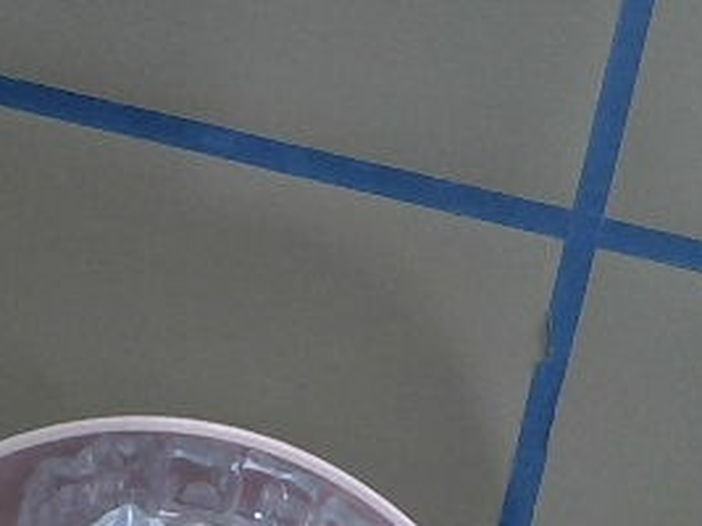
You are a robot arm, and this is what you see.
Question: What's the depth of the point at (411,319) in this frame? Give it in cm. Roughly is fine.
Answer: It's 40 centimetres away.

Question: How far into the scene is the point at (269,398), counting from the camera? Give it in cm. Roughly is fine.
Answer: 40 centimetres.

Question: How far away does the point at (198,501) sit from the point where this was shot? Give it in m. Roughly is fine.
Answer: Looks like 0.35 metres.

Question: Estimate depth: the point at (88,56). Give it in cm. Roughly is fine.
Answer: Maybe 39 centimetres.

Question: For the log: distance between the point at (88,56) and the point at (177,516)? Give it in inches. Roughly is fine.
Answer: Roughly 6 inches.

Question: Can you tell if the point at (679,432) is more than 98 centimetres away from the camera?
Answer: no

